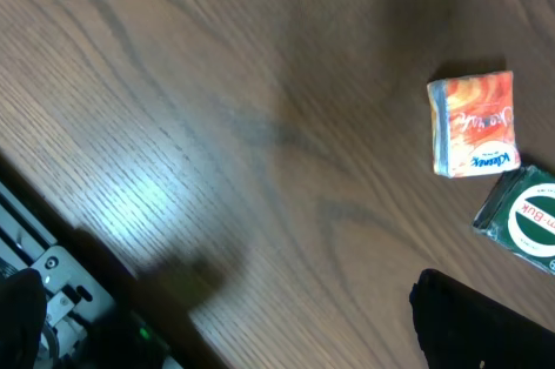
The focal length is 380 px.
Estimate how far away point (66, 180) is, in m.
0.320
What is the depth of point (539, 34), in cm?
29.7
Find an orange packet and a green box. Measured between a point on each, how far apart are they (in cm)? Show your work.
Orange packet: at (472, 99), depth ≈ 27.1 cm
Green box: at (536, 215), depth ≈ 28.2 cm
Gap in the image plane ≈ 10.2 cm
Depth gap = 28.2 − 27.1 = 1.1 cm
Distance = √(gap in the image plane² + depth gap²) = √(10.2² + 1.1²) = 10.3 cm
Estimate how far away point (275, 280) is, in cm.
31.9
